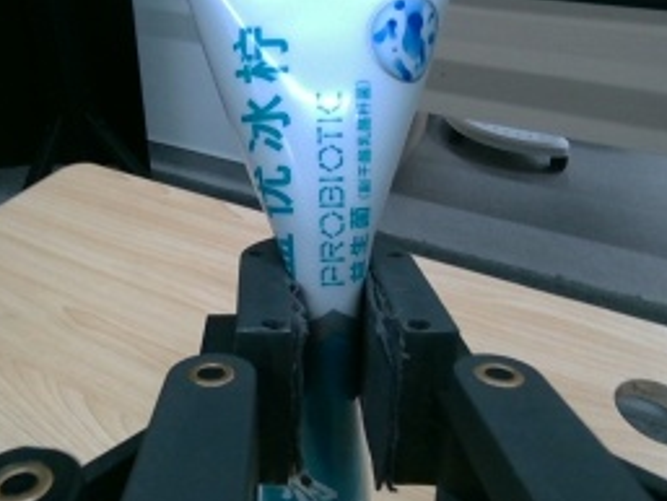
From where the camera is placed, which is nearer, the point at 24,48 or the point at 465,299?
the point at 465,299

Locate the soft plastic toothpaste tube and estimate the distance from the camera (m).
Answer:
[312,107], 0.076 m

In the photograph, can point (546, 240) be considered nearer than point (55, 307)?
No

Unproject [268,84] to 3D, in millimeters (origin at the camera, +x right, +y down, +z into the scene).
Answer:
(-9, -22, 74)

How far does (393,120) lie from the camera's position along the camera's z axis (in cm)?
7.9

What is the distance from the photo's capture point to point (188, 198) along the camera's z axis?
1.733 feet

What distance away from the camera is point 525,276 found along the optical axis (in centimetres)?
140.7

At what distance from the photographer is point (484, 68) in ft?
4.254

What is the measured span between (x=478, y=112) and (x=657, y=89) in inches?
13.69

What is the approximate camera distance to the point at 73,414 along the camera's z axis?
32.7cm

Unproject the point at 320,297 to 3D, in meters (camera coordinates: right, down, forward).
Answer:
(-0.002, 0.007, 0.088)

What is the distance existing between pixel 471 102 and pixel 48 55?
1021 millimetres

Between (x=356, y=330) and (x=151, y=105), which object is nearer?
(x=356, y=330)

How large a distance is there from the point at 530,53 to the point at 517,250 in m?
0.491

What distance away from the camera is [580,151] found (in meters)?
1.949

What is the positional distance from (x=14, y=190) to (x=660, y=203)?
1896mm

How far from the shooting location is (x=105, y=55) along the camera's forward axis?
136.0cm

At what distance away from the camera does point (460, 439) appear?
68 millimetres
